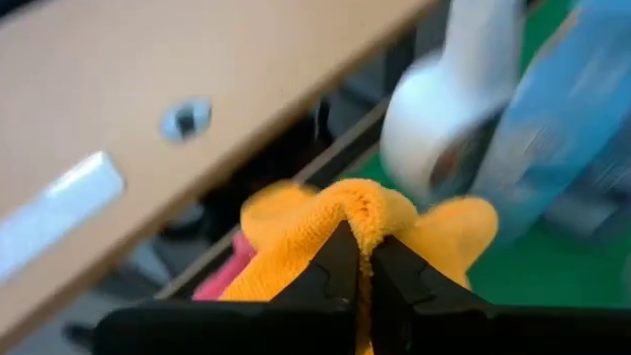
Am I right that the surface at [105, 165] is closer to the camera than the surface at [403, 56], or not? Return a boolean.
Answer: true
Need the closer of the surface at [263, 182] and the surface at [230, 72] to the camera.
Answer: The surface at [263, 182] is closer.
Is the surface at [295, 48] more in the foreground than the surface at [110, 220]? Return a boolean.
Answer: false
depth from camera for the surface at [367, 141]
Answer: I'd estimate 41.2 cm.
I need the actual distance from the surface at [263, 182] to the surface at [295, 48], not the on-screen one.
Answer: Somewhere around 22.9 cm.
